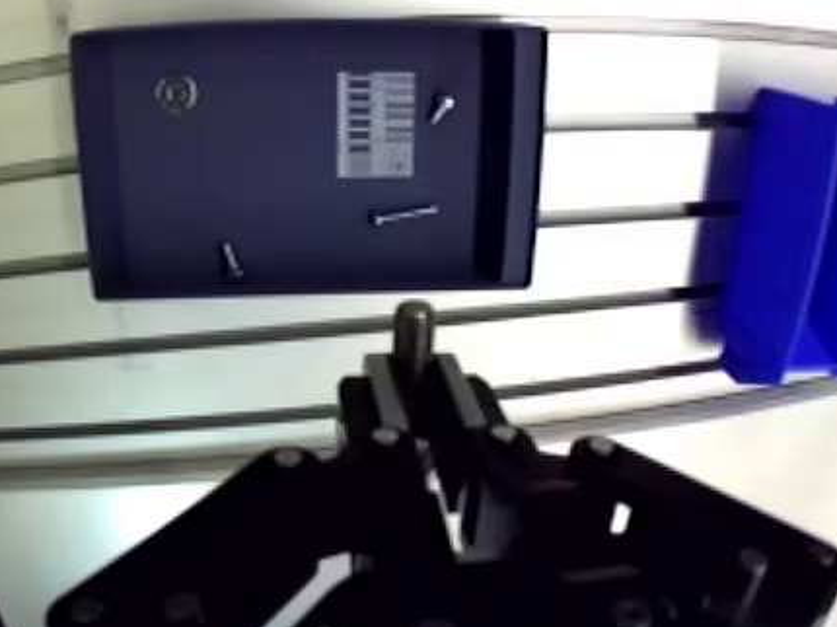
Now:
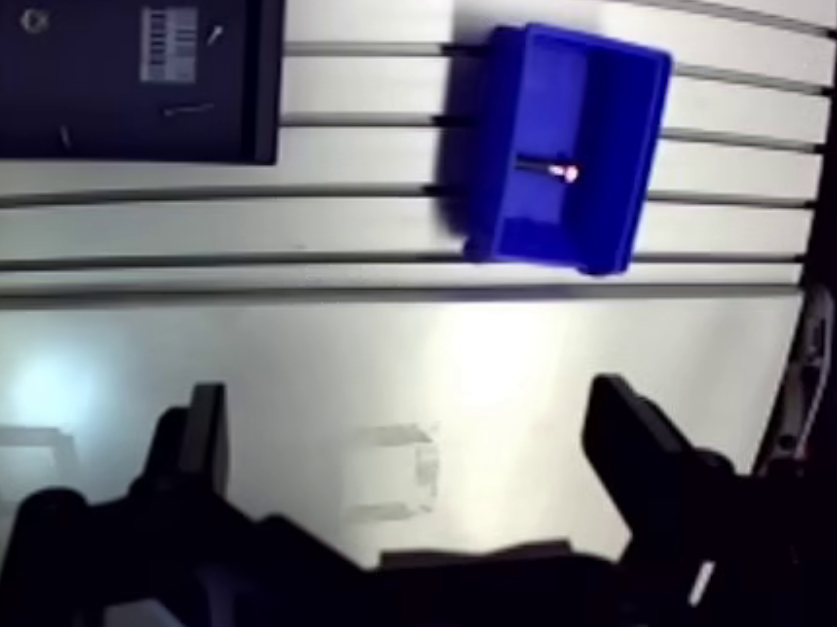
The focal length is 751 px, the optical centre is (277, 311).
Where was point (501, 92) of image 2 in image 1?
[784, 178]
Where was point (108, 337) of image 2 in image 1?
hidden
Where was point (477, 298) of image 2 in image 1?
[722, 412]
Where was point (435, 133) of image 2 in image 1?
[692, 225]
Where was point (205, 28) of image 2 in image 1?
[427, 100]
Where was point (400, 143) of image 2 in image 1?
[652, 240]
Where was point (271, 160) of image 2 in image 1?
[525, 282]
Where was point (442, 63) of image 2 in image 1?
[704, 137]
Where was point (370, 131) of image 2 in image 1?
[624, 228]
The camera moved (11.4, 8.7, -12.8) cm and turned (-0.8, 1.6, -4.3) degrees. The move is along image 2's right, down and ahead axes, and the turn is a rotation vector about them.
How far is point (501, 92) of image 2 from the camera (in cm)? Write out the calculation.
Same point in image 1: (784, 178)
Lens distortion: too large to triangulate
Estimated depth ≈ 45.2 cm
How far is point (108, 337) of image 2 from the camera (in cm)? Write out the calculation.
Same point in image 1: hidden, so can't triangulate
Estimated depth ≈ 55.1 cm
